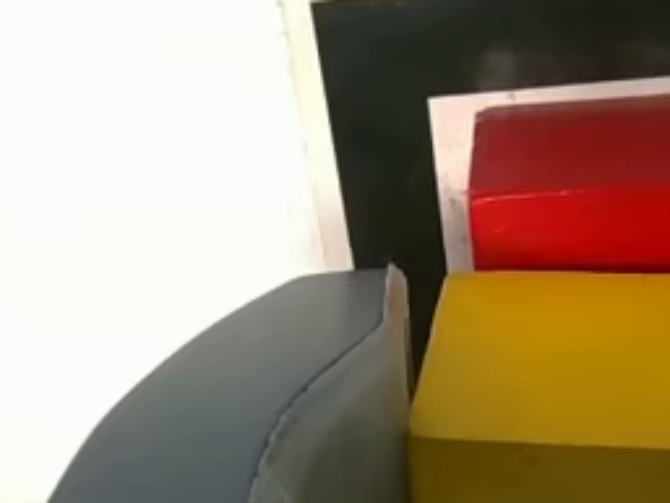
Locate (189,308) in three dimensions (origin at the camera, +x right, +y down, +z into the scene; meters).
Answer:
(-0.029, 0.012, 0.210)

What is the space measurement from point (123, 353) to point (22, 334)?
0.87 inches

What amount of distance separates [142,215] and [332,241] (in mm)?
37

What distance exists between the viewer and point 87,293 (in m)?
0.21

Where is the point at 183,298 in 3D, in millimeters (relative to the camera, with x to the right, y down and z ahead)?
(-30, 10, 209)

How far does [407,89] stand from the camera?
0.601ft

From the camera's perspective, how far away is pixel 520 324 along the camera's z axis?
0.440 ft

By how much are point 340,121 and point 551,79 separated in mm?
38

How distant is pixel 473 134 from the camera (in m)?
0.18

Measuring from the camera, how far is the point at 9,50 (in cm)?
19.2

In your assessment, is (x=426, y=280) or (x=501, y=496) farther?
(x=426, y=280)

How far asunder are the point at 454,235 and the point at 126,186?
63 millimetres

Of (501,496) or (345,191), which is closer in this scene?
(501,496)

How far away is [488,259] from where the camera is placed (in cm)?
15.1

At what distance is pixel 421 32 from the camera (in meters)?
0.18

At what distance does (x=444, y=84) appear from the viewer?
0.596ft

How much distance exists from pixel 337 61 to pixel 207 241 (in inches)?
1.76

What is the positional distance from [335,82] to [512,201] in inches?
1.99

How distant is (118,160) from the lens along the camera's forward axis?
19.8 centimetres

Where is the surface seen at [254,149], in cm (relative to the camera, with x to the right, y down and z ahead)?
(-1.5, -1.8, 19.3)
